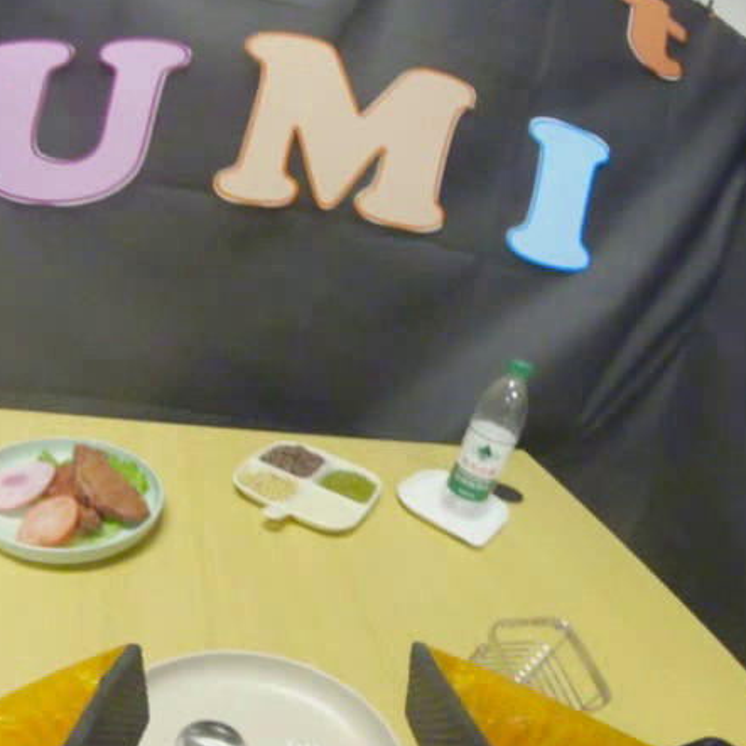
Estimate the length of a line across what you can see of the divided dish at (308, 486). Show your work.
Physical size ≈ 16.4 cm
Edge pixels: (242, 466), (371, 511)
Apparent size = √((371 − 242)² + (511 − 466)²) = 137 px
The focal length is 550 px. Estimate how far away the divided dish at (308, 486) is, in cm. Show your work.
Distance from the camera = focal length × physical size / apparent size = 550 × 16.4 / 137 = 65.8 cm
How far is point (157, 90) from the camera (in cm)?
58.5
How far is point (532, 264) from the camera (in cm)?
85.6
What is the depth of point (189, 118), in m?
0.621
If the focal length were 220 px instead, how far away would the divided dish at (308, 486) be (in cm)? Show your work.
Distance from the camera = focal length × physical size / apparent size = 220 × 16.4 / 137 = 26.3 cm
